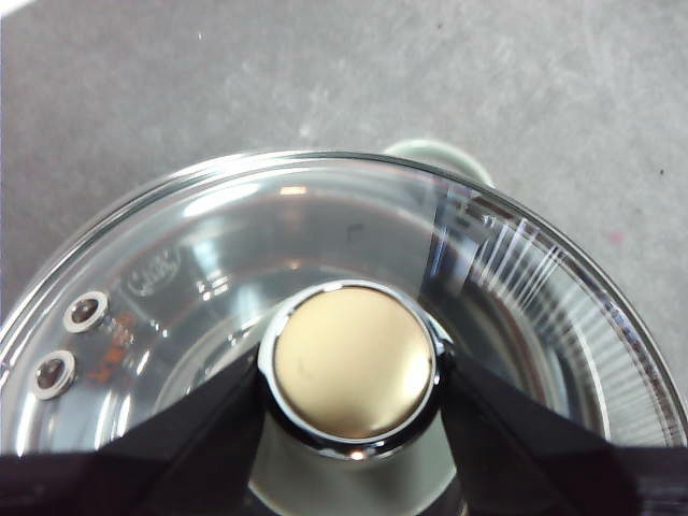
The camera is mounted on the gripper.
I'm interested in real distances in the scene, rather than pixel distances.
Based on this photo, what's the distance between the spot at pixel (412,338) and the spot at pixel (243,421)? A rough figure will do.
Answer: 4 cm.
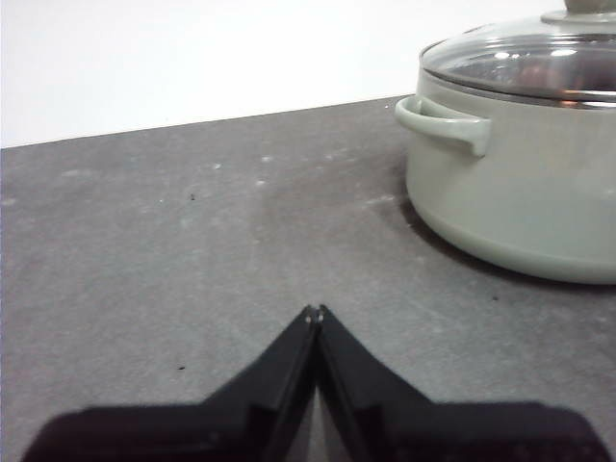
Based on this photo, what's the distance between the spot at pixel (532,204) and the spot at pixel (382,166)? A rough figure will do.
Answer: 25 cm.
